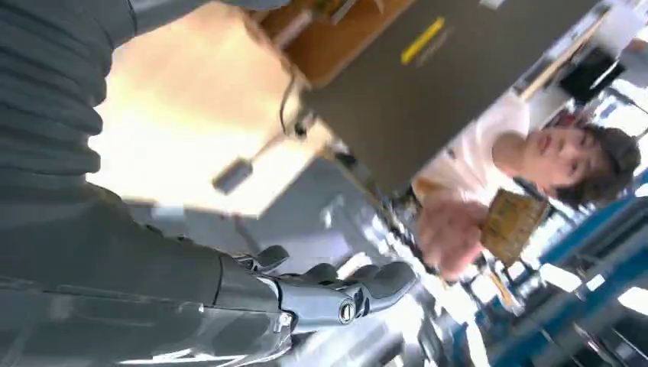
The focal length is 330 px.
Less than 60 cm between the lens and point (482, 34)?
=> yes
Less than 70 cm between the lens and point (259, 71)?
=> yes
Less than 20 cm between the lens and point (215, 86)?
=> no
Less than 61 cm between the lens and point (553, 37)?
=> yes
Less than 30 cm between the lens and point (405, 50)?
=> no
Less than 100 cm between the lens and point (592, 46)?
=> no
